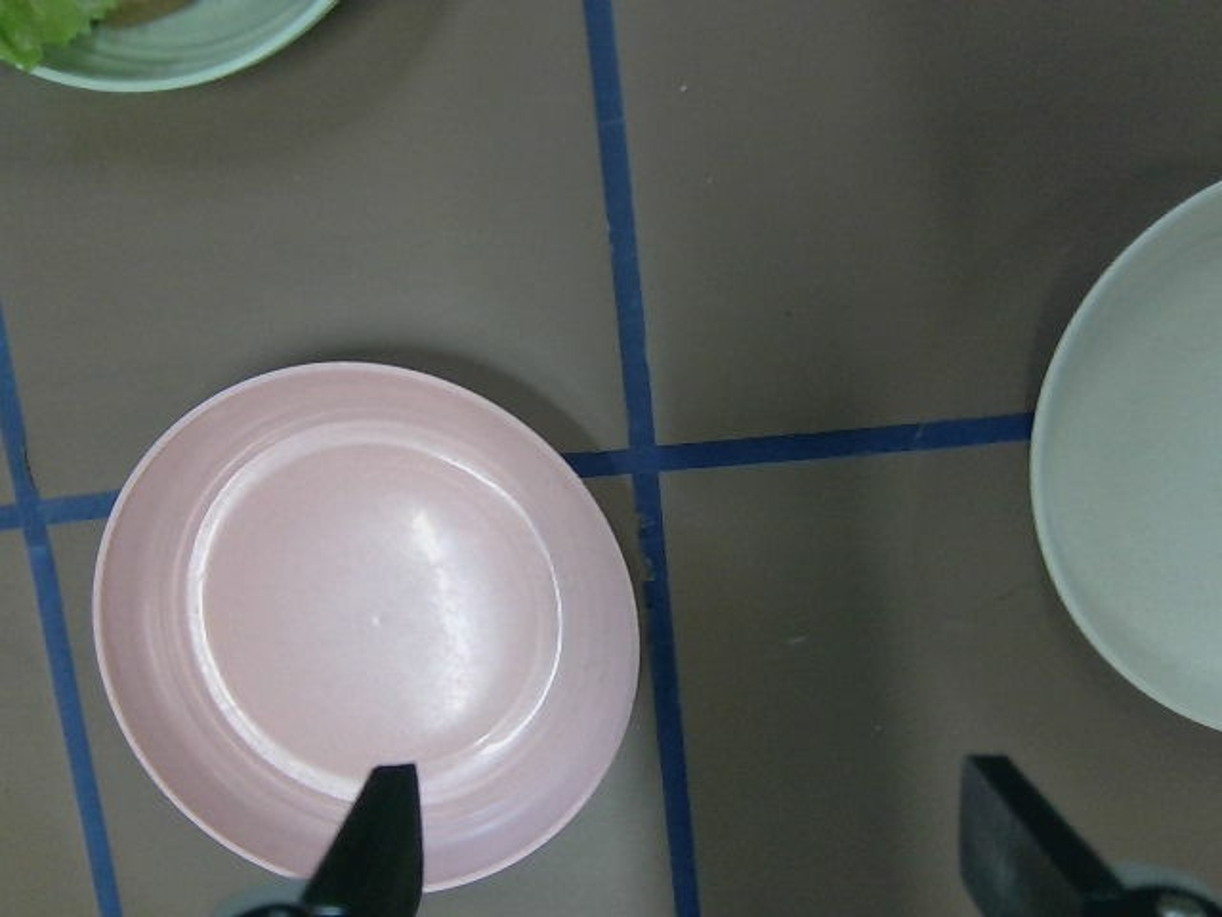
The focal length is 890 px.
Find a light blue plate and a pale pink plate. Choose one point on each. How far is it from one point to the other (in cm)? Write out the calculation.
Light blue plate: at (210, 39), depth ≈ 30.7 cm
Pale pink plate: at (358, 574), depth ≈ 34.1 cm
Difference in the image plane ≈ 19.5 cm
Depth difference = 34.1 − 30.7 = 3.4 cm
Distance = √(difference in the image plane² + depth difference²) = √(19.5² + 3.4²) = 19.8 cm
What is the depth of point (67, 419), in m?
0.343
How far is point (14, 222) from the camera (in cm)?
33.1
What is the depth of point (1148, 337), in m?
0.303
